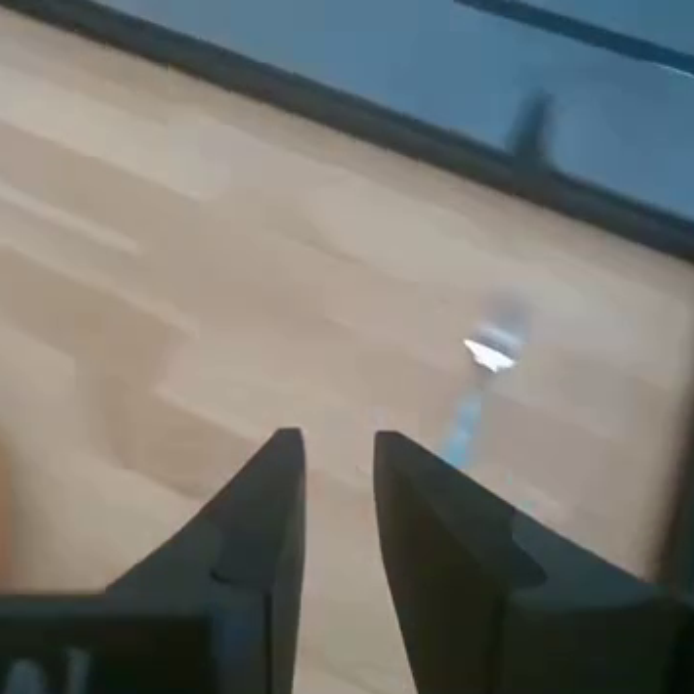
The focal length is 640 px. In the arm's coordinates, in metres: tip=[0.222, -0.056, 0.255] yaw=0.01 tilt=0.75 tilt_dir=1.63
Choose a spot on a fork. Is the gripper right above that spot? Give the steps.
Fork: pixel (479, 382)
Spot straight below the gripper: (331, 567)
Offset right in the picture: about 0.098 m
Offset up in the picture: about 0.113 m
Picture right, in the arm's axes = (cos(yaw), sin(yaw)) = (cos(0.01), sin(0.01)) = (1.000, 0.010)
Picture up, in the arm's axes = (-sin(yaw), cos(yaw)) = (-0.010, 1.000)
Move = offset right * picture right + offset up * picture up = 0.098 * (1.000, 0.010) + 0.113 * (-0.010, 1.000) = (0.097, 0.114) m
New position = tip + move = (0.222, -0.056) + (0.097, 0.114) = (0.319, 0.058) m
Length of the move = sqrt(0.097^2 + 0.114^2) = 0.150 m
Lined up (within 0.02 m)? 0.150 >= 0.02, so no
